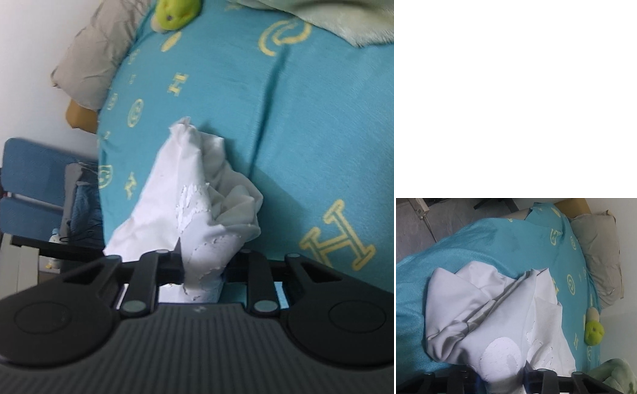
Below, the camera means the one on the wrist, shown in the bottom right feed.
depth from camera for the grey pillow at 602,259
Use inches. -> 37.3
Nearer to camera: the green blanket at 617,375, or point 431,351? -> point 431,351
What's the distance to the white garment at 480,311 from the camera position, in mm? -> 140
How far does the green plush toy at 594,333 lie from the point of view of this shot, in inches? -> 26.3
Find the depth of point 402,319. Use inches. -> 4.3
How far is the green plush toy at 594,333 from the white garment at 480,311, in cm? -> 66.9
